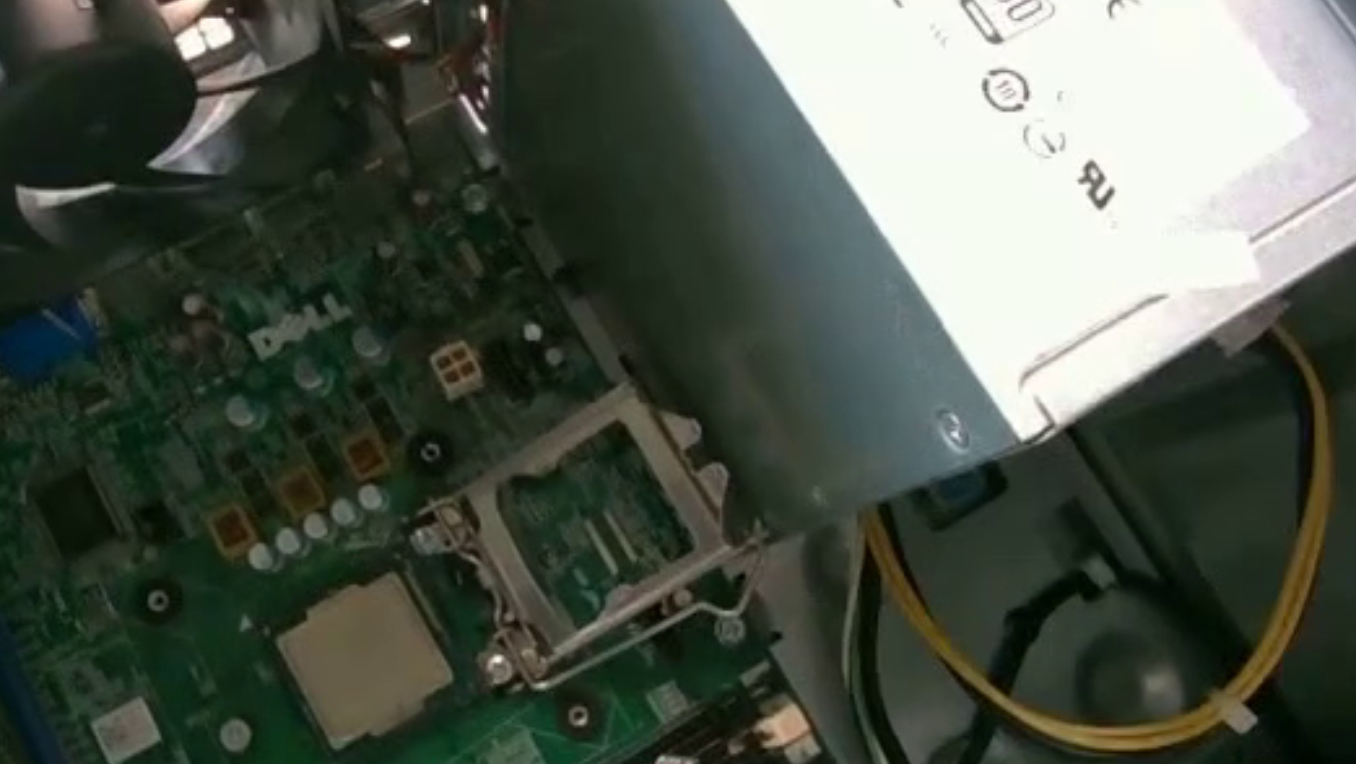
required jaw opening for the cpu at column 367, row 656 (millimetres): 33
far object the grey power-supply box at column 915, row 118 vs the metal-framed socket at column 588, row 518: metal-framed socket
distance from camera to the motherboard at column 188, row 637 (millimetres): 249
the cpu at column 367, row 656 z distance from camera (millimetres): 244
